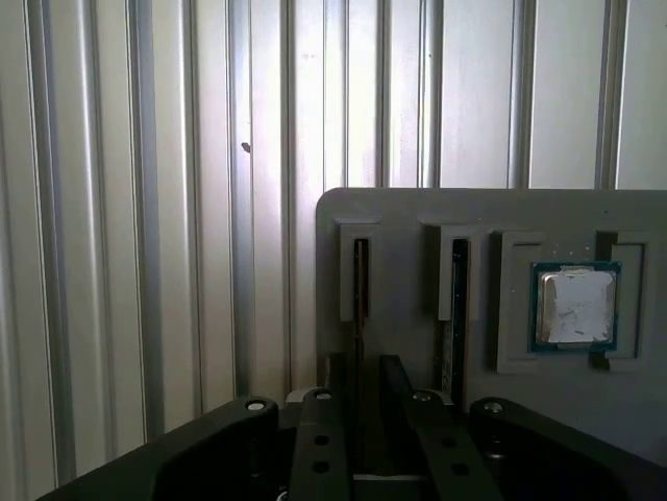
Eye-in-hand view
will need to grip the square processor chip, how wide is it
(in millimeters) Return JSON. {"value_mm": 34}
